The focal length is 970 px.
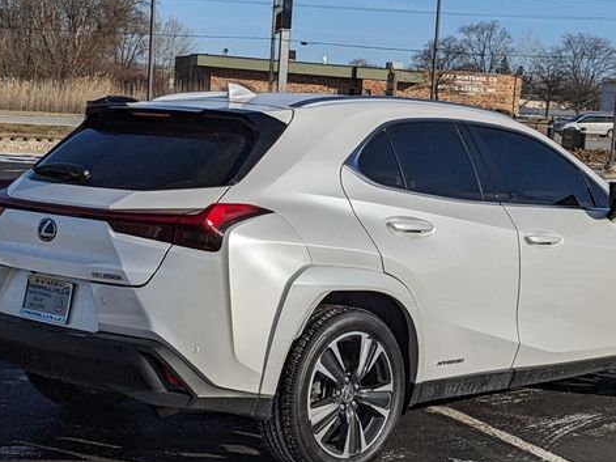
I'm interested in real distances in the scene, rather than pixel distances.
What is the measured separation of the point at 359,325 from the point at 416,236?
54 centimetres

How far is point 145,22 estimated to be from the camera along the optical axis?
219 feet

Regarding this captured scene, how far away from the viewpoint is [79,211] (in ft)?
13.7

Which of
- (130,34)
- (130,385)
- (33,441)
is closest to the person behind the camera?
(130,385)

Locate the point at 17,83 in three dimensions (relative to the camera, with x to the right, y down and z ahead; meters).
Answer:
(-12.95, -6.59, 44.06)

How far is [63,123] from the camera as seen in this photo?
121 ft

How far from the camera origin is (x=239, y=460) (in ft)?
15.2

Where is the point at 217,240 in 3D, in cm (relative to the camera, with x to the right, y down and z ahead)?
(-36, 4, 392)

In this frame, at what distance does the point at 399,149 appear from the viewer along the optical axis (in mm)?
4779

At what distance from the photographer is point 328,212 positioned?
4.31 meters

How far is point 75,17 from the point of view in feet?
209

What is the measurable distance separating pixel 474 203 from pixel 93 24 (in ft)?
203

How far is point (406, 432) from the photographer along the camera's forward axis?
5197 millimetres

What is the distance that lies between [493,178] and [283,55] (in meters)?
12.3

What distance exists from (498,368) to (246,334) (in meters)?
1.65

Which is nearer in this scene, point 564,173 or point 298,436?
point 298,436

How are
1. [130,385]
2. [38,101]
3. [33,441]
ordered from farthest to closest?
[38,101], [33,441], [130,385]

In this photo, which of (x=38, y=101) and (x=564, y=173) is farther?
(x=38, y=101)

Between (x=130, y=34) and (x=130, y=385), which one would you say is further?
(x=130, y=34)

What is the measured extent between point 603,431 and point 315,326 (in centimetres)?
211

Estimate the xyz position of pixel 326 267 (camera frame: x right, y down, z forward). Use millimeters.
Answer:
(79, 158, 4197)

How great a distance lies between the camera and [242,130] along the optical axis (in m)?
4.38

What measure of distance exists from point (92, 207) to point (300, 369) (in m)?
1.12
